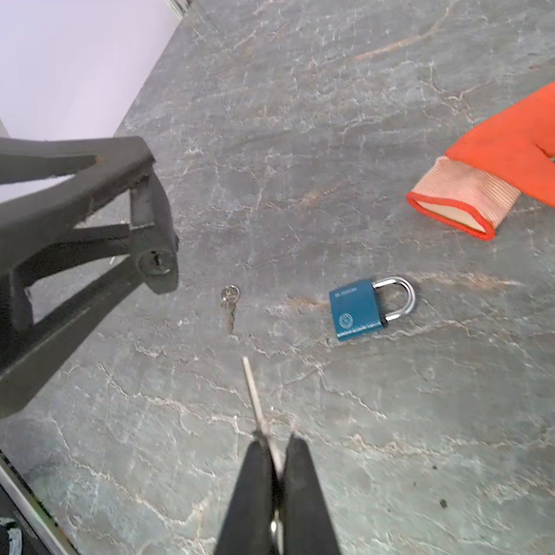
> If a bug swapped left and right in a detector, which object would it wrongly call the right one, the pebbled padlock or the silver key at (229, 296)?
The silver key.
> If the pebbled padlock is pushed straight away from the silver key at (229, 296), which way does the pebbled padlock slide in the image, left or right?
Right.
